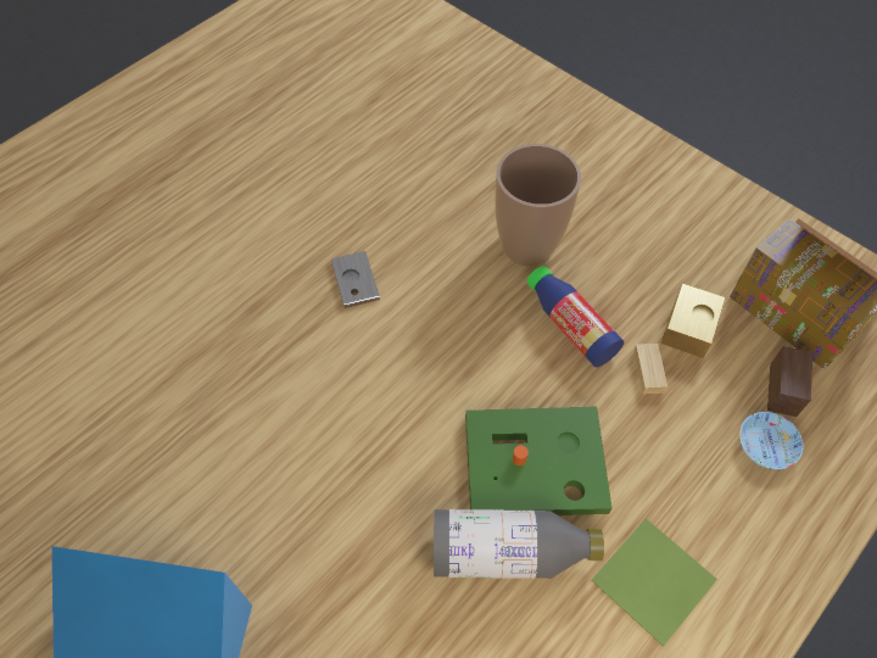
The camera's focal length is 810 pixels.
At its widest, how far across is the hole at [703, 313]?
about 1 in
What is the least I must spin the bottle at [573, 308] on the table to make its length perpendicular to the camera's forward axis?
about 55 degrees
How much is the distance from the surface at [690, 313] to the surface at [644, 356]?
about 3 in
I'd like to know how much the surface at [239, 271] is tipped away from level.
about 0 degrees
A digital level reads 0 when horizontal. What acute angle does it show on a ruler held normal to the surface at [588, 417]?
about 90 degrees
